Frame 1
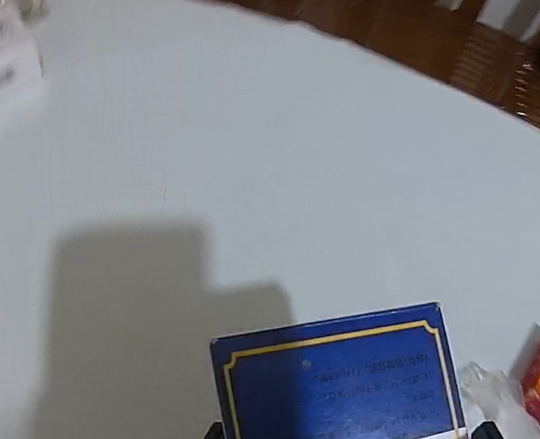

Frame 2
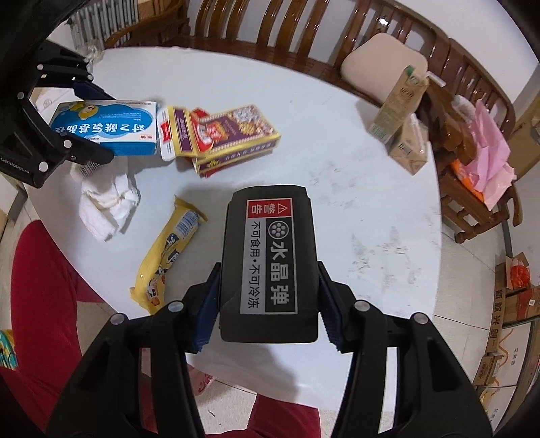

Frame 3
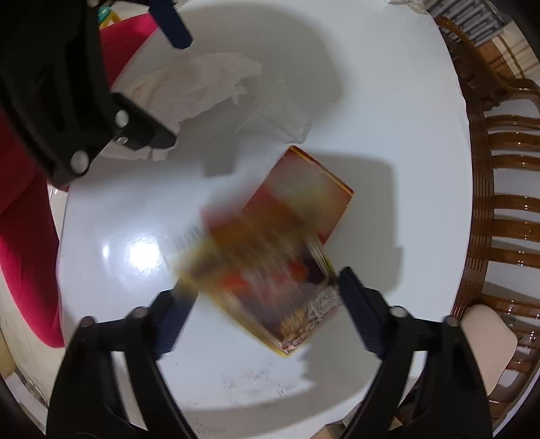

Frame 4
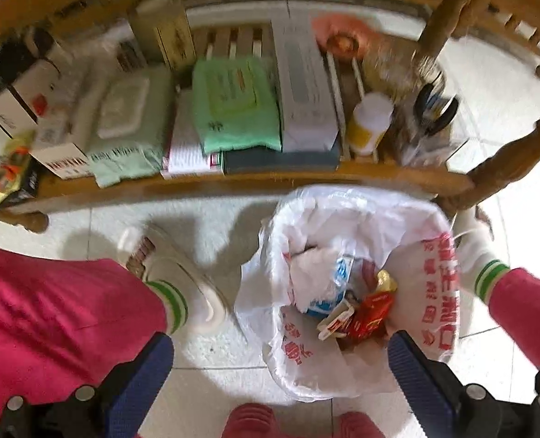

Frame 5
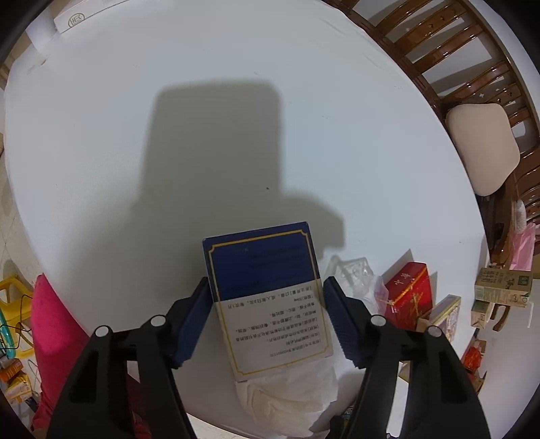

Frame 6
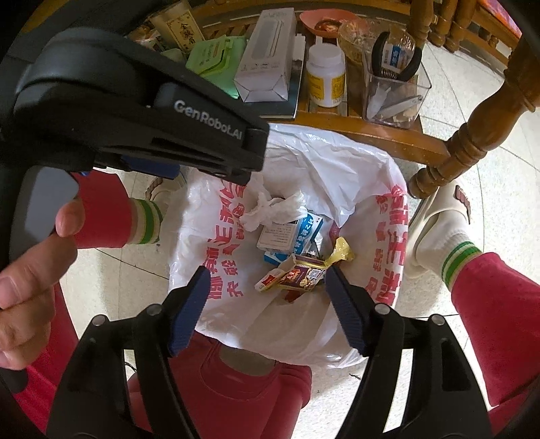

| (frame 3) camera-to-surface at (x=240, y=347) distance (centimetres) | 15 |
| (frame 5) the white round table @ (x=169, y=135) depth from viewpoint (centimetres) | 12 |
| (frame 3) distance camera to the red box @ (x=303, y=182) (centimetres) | 13 |
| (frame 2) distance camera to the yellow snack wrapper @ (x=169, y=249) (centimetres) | 15 |
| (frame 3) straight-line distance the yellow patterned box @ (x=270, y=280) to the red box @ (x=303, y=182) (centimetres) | 7 |
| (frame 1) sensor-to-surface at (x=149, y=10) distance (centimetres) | 44 |
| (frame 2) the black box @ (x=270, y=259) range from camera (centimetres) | 10 |
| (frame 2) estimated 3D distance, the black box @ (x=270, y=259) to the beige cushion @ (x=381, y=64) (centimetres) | 104 |
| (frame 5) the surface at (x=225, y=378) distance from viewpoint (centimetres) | 12 |
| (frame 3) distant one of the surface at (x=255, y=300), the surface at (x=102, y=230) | surface at (x=102, y=230) |
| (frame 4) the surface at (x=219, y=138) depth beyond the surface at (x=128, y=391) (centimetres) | 26 |
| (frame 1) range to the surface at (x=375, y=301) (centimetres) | 26 |
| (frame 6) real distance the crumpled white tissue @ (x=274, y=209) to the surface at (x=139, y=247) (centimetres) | 40 |
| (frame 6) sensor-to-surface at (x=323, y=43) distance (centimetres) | 18 |
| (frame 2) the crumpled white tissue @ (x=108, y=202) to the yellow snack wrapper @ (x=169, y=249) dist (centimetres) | 9 |
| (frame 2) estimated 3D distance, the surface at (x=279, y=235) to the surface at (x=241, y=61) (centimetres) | 41 |
